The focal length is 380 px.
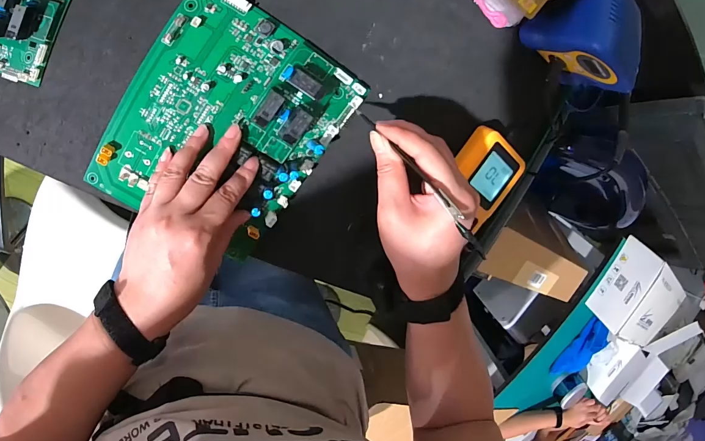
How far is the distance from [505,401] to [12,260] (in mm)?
1665

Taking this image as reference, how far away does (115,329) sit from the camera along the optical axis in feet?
0.748

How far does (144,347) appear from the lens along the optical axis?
24.4cm

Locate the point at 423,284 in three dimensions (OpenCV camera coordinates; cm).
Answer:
(5.3, 4.7, 27.1)

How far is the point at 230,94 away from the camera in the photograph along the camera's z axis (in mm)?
281

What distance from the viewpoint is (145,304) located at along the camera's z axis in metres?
0.236

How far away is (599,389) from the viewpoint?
0.838m

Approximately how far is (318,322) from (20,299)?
80.9cm

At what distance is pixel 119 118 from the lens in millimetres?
256

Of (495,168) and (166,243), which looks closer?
(166,243)

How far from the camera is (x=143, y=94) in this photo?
0.255 m

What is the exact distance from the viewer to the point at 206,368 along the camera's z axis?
0.292 metres

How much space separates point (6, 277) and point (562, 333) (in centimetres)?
175.1

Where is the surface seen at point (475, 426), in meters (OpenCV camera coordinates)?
(0.129, 0.202, 0.321)

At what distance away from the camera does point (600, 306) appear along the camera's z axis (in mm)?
717

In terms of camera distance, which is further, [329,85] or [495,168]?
[495,168]

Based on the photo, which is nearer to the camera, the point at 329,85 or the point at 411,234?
the point at 411,234

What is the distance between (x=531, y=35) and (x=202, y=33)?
308 mm

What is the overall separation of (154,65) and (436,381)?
0.360 metres

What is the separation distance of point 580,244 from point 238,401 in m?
0.909

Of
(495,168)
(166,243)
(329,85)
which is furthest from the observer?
(495,168)

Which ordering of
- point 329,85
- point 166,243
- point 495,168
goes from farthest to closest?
point 495,168 → point 329,85 → point 166,243

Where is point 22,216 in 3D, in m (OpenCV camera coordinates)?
(-1.176, -0.027, 0.959)
